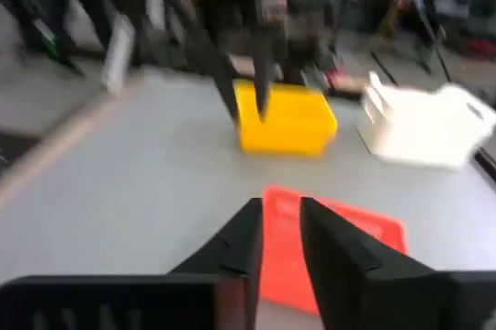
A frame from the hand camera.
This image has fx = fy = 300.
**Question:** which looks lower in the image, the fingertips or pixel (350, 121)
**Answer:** The fingertips.

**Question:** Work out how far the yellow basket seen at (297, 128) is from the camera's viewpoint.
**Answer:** 44.6cm.

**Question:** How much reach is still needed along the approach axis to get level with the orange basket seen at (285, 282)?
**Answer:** 12.8cm.

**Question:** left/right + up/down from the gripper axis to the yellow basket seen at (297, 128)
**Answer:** 4.3cm right / 5.3cm down.

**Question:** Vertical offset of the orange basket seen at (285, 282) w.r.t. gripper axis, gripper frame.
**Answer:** 14.9cm down.

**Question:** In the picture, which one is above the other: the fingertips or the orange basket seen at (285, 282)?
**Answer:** The fingertips.

